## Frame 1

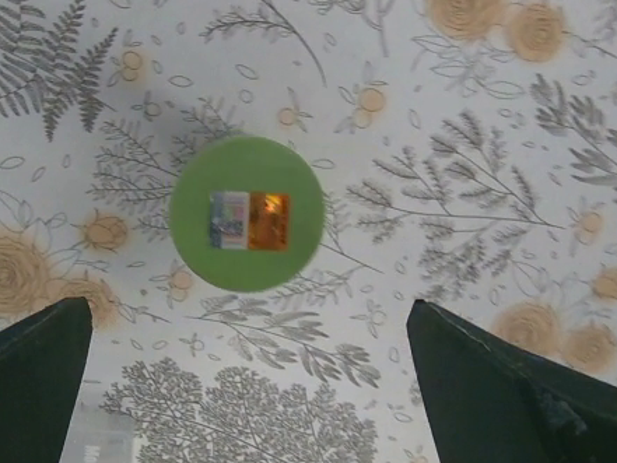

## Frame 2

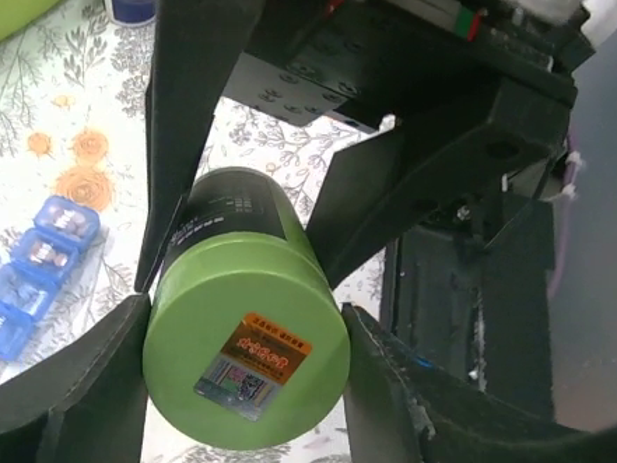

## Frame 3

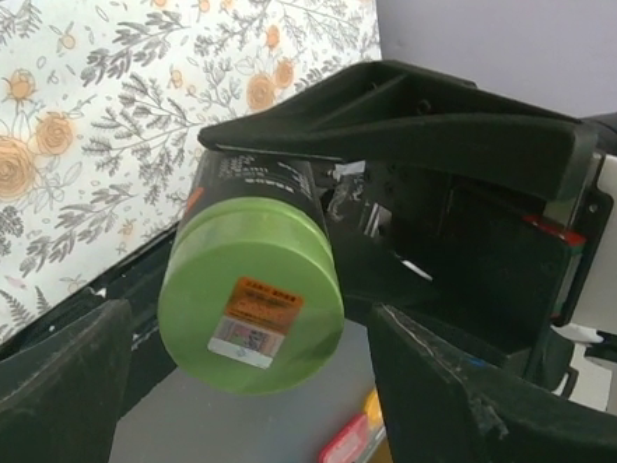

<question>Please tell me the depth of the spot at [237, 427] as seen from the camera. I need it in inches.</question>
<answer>23.9 inches.</answer>
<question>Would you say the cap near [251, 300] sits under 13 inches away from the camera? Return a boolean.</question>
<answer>True</answer>
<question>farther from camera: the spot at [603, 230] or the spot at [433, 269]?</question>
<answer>The spot at [433, 269].</answer>
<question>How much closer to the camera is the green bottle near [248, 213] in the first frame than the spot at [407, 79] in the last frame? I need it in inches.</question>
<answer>1.5 inches.</answer>
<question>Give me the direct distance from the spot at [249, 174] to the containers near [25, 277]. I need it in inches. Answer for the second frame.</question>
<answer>9.0 inches.</answer>
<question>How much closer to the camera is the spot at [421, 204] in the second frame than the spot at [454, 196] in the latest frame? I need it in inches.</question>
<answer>1.8 inches.</answer>
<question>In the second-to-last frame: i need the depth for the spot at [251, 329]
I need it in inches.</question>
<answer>4.9 inches.</answer>
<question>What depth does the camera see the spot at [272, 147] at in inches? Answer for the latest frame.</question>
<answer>7.4 inches.</answer>
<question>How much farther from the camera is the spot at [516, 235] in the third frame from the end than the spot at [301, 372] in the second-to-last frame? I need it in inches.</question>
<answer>6.8 inches.</answer>
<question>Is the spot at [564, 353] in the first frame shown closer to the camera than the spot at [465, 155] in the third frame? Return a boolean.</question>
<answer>False</answer>
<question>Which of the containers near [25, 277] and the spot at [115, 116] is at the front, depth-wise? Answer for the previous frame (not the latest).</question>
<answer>The containers near [25, 277].</answer>
